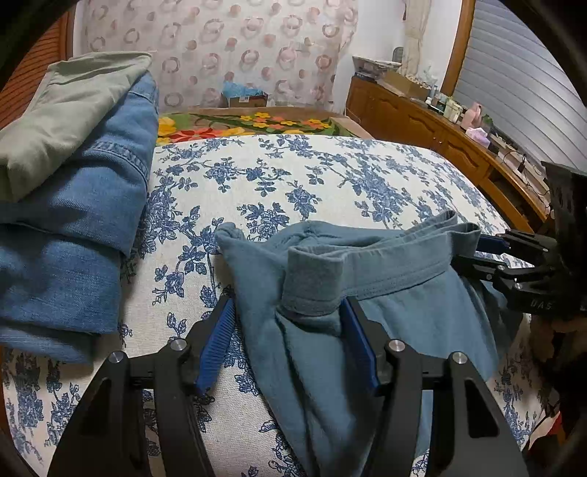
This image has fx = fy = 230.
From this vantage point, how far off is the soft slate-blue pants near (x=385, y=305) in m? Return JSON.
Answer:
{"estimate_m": 0.127}
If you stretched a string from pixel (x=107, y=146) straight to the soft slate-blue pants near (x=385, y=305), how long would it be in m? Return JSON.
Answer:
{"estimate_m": 0.192}
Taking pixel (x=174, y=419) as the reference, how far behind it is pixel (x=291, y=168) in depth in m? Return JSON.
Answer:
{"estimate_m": 0.183}
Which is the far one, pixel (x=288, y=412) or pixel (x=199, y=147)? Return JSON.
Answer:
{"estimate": "pixel (x=199, y=147)"}
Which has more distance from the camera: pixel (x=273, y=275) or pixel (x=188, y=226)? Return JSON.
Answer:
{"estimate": "pixel (x=188, y=226)"}
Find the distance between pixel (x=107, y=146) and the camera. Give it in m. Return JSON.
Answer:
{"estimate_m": 0.091}
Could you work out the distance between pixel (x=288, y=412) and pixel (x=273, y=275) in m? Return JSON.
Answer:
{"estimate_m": 0.073}
